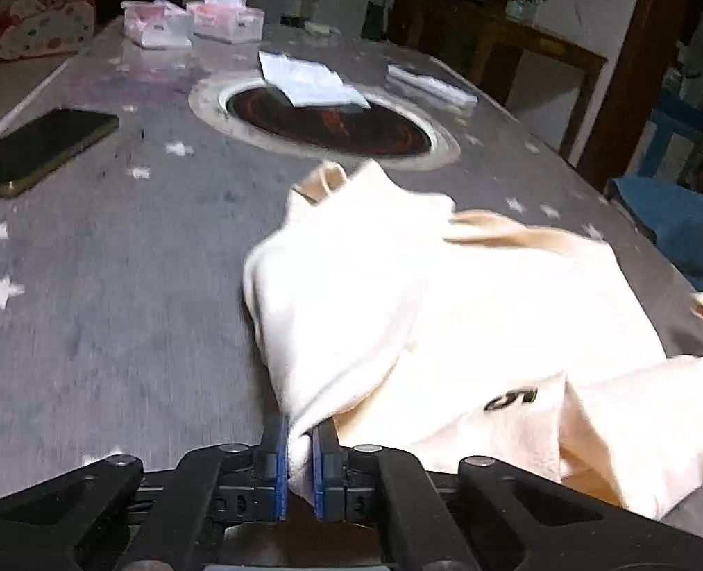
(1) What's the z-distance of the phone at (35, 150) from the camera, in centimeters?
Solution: 34.4 cm
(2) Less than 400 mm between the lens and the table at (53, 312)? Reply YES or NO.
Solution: YES
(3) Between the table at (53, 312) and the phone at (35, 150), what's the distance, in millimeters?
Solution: 193 mm
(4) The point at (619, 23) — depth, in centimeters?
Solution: 212.3 cm
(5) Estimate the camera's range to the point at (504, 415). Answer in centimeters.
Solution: 17.9 cm
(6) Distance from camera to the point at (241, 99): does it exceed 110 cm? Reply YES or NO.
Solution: NO
